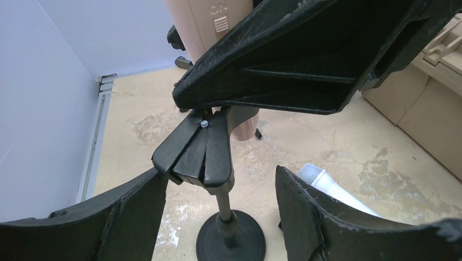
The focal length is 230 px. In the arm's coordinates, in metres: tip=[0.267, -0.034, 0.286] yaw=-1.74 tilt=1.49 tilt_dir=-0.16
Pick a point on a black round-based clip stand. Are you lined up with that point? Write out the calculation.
Black round-based clip stand: pixel (239, 247)
Where the gripper would land, going straight down: (222, 170)
Offset right in the image ≈ -0.009 m, ignoring height (the point only appears right of the landing spot because of the viewpoint)
Offset up in the image ≈ 0.007 m, ignoring height (the point only appears below the landing spot because of the viewpoint)
Image right, in the arm's axes = (cos(yaw), sin(yaw)) = (cos(-1.74), sin(-1.74)) = (-0.168, -0.986)
Image up, in the arm's axes = (-sin(yaw), cos(yaw)) = (0.986, -0.168)
Move = offset right × image right + offset up × image up = -0.009 × (-0.168, -0.986) + 0.007 × (0.986, -0.168) = (0.008, 0.008) m
Target = tip + move = (0.267, -0.034) + (0.008, 0.008) = (0.275, -0.026) m
Length of the move = √(0.008² + 0.008²) = 0.011 m
Lined up (within 0.02 m)? 0.011 < 0.02, so yes
